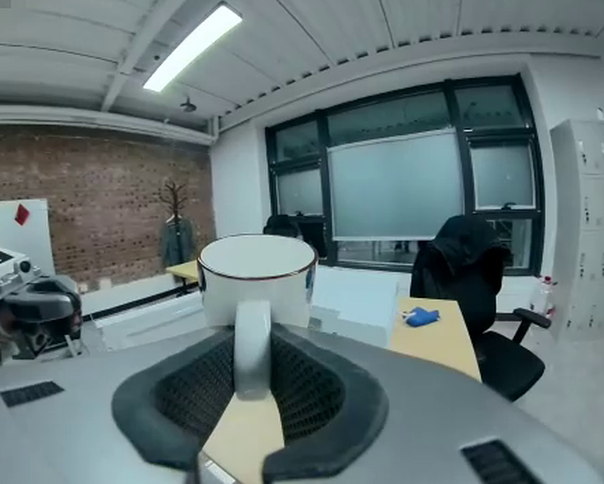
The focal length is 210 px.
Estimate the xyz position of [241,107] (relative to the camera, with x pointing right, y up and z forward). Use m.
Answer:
(-0.887, 2.137, 2.783)

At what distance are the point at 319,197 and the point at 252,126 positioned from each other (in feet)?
5.059

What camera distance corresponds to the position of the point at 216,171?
3359mm

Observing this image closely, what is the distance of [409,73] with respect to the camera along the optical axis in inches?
72.47

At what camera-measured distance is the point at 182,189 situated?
2.944 m

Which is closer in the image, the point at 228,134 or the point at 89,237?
the point at 89,237

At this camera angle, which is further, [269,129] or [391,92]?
[269,129]

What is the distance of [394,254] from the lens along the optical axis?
275.0 centimetres

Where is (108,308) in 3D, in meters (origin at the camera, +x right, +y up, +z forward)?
(-2.549, -0.985, 2.004)

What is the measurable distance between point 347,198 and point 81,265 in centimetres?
364.3

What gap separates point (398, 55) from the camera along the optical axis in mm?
1747

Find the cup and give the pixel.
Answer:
[254, 275]

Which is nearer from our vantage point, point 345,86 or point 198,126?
point 345,86

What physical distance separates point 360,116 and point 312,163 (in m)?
0.932

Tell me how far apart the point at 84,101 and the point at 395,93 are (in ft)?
13.449

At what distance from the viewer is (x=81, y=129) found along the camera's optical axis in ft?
4.768

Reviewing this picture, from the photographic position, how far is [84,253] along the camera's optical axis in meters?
1.708

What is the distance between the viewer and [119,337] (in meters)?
0.323
